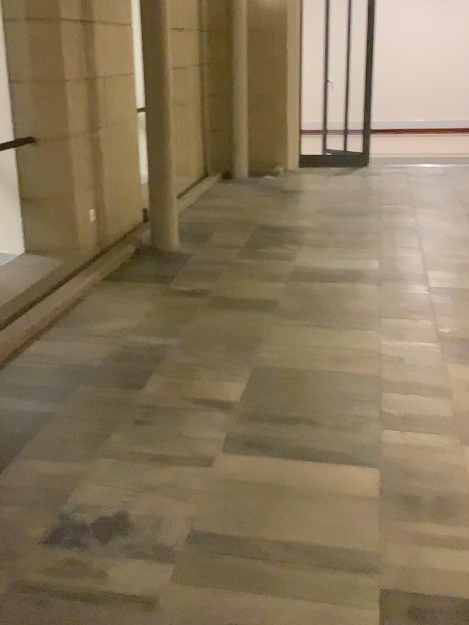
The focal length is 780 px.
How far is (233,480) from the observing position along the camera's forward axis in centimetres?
284

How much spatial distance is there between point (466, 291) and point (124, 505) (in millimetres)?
2929

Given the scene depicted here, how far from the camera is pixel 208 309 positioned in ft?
14.9

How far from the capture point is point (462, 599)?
2.23 meters

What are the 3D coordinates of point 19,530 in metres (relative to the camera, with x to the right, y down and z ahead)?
(-0.69, 0.70, 2.53)

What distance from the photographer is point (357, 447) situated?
306cm

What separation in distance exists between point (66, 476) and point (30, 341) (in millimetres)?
1380

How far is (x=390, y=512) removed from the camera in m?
2.64

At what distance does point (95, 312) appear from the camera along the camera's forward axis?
4.52 metres

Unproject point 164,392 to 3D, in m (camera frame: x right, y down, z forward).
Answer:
(-0.32, 0.36, 3.52)

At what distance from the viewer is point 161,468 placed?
2905mm

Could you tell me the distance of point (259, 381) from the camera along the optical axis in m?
3.62

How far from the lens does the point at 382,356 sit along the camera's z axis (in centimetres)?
392

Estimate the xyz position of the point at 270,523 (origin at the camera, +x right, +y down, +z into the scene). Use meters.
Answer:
(0.11, 0.69, 2.58)
